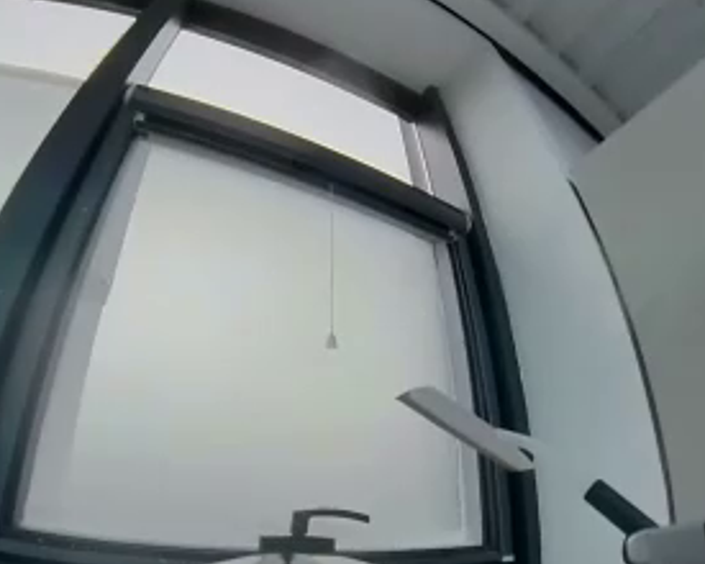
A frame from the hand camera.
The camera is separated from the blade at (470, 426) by 285 millimeters.
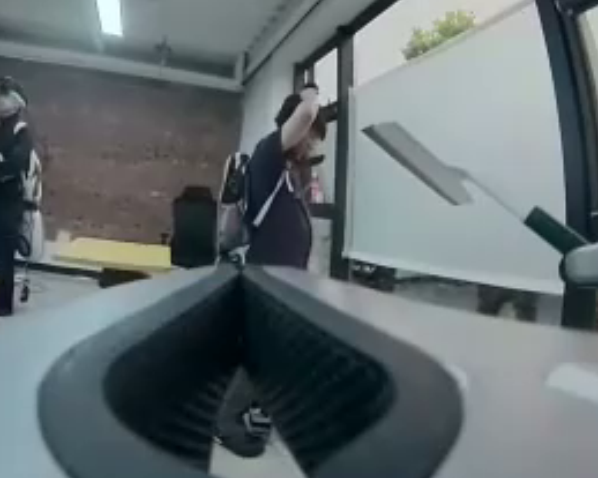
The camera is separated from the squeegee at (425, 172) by 312 millimeters.
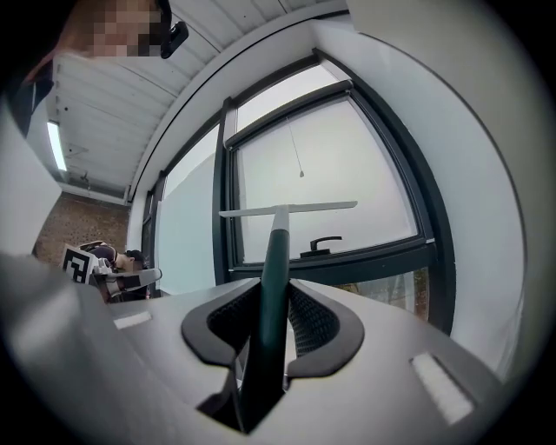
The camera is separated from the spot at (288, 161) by 646 millimeters.
